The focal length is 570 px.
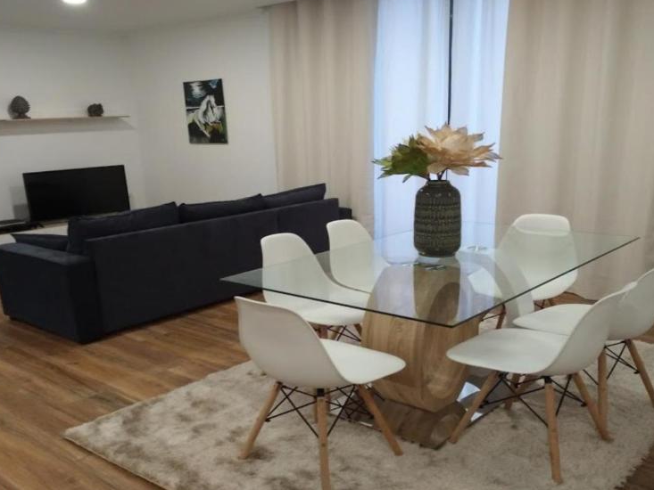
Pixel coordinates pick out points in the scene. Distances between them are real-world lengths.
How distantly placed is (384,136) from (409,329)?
3.04 metres

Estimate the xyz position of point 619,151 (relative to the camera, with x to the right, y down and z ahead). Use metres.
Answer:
(2.00, -0.65, 4.09)

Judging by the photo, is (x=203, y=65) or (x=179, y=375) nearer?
(x=179, y=375)

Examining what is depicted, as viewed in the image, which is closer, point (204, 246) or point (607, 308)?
point (607, 308)

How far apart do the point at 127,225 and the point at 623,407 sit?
302 cm

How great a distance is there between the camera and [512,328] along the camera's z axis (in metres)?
2.85

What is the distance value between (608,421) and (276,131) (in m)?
4.21

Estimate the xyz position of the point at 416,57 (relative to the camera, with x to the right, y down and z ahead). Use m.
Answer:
(0.76, -1.61, 4.99)

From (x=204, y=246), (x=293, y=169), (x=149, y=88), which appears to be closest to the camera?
(x=204, y=246)

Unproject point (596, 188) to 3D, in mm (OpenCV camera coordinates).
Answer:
(1886, -398, 4176)

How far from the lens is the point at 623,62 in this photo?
3976 mm

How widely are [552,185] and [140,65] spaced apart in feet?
17.1

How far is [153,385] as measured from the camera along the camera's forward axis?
10.2 feet

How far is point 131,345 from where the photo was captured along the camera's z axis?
12.0ft

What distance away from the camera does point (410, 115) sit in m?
5.13

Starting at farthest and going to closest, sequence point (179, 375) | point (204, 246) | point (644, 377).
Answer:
point (204, 246) > point (179, 375) > point (644, 377)

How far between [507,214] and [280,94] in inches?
101

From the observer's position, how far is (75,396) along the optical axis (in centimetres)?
298

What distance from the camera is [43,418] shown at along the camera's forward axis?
2.74m

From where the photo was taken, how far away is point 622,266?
4.19 metres

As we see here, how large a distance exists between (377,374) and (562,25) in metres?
3.17

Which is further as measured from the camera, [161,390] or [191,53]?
[191,53]

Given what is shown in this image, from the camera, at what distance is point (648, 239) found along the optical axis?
4046mm
